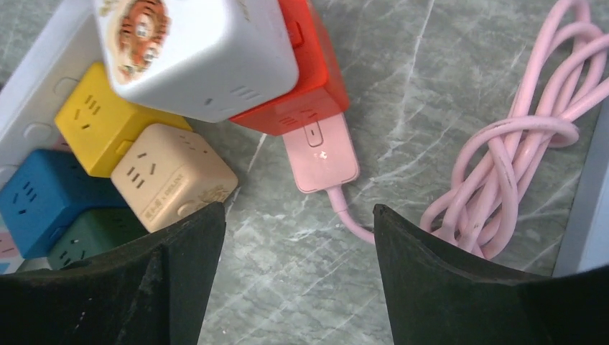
If this photo were cut into a left photo and a right photo, which one, right or left, would the white plug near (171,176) mostly fit into?

left

If the photo is revealed on screen with a downward wipe, which of the yellow cube near (102,122) or the white plug shows up first?

the yellow cube

Moving sideways at a steady speed, the white plug would exit the picture quickest by heading which way, left or right?

left

If the yellow cube near (102,122) were nudged away from the picture's centre line, which way would it travel, right or left?

left

In a left-right flipped copy of this image, is the gripper to the right or left of the yellow cube near (102,122)?

left

Trimming the image upward from its lower edge, which of the yellow cube near (102,122) or the white plug is the last to be trimmed off?

the yellow cube

